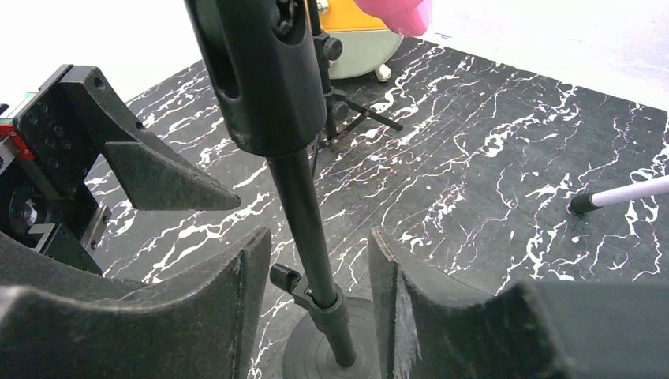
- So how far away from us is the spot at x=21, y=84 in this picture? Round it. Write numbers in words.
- fifty-one centimetres
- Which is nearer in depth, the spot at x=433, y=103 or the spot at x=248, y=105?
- the spot at x=248, y=105
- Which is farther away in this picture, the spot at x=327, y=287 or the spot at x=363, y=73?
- the spot at x=363, y=73
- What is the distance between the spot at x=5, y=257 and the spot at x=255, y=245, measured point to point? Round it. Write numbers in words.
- nine centimetres
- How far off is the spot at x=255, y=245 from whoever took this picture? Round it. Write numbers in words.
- twelve centimetres
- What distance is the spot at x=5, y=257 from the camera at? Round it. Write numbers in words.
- twelve centimetres
